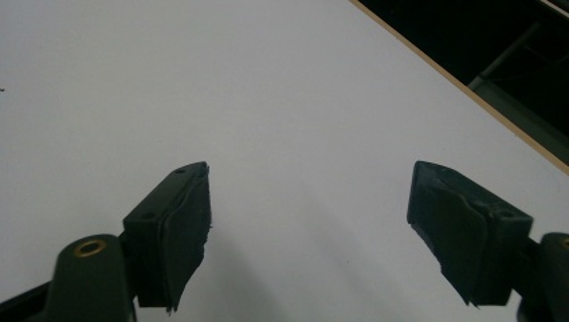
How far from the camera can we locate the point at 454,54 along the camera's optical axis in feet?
5.209

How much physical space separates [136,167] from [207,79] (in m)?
0.089

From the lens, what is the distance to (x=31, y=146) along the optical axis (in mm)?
132

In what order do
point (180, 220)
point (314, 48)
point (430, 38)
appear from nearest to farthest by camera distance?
point (180, 220) → point (314, 48) → point (430, 38)

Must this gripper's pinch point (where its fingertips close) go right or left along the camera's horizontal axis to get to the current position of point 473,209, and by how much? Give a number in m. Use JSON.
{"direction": "right", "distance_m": 0.038}

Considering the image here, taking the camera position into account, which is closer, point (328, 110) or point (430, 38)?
point (328, 110)

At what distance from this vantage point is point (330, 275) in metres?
0.147

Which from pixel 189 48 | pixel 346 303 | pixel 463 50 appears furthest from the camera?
pixel 463 50

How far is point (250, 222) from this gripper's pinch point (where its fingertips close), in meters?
0.050

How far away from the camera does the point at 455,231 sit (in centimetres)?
7.7

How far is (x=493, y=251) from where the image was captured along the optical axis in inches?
2.61

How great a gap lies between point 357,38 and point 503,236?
0.346 m

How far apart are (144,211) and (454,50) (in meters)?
1.903

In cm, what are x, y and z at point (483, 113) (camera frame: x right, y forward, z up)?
(24.9, 35.9, 6.0)

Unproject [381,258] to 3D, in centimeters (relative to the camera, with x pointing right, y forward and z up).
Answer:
(5.6, 16.6, -5.5)

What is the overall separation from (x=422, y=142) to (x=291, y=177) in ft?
0.485

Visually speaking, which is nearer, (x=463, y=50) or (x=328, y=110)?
(x=328, y=110)

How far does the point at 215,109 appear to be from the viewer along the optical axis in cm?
19.1

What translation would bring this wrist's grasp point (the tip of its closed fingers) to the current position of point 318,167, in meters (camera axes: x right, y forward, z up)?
(0.014, 0.080, 0.005)

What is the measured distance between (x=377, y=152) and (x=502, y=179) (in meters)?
0.144

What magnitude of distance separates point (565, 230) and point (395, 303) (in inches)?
8.67

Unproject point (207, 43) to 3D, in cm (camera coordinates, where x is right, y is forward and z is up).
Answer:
(-6.1, 23.5, 9.6)

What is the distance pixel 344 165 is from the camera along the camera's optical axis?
203 mm

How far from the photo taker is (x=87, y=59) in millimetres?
177

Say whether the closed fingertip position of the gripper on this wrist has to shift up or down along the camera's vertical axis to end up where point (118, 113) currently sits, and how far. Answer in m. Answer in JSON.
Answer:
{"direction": "up", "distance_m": 0.035}

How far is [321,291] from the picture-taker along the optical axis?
14.0 centimetres

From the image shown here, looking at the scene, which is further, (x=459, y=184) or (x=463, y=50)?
(x=463, y=50)
